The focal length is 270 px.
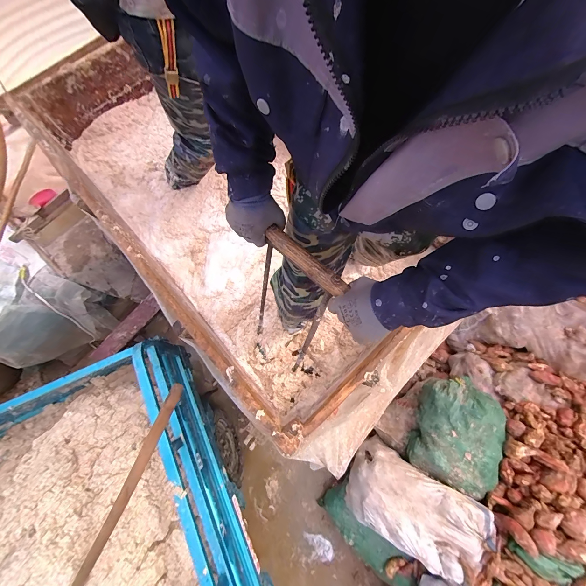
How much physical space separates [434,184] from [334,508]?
218.5 centimetres

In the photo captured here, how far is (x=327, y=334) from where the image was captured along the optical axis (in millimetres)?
1128

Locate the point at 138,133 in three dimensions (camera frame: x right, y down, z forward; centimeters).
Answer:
(-74.5, -77.0, 130.0)

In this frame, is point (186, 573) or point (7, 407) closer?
point (186, 573)

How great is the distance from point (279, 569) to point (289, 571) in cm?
7.2

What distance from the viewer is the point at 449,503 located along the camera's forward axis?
4.450ft

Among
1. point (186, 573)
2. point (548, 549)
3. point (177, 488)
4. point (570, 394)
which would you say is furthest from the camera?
point (570, 394)

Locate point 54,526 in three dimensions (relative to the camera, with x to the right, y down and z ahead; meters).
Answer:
(-0.907, 0.891, 1.025)

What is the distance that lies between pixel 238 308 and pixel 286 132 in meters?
0.883

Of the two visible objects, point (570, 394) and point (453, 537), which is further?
point (570, 394)

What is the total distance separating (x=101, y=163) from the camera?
124.8 centimetres

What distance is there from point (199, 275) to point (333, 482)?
181.7 centimetres

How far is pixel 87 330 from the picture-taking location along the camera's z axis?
6.113ft

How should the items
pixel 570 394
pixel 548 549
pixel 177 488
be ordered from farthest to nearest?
pixel 570 394 → pixel 548 549 → pixel 177 488

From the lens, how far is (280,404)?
0.999 m

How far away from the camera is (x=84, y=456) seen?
3.836 ft

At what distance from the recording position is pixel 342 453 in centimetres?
106.8

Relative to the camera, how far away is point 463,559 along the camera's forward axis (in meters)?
1.294

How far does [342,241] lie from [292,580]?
8.168ft

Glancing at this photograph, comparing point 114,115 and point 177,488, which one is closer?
point 177,488

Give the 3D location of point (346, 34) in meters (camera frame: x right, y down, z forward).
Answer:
(0.028, -0.137, 0.142)

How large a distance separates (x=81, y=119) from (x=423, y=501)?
8.407 feet

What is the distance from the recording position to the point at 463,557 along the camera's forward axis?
1.295m
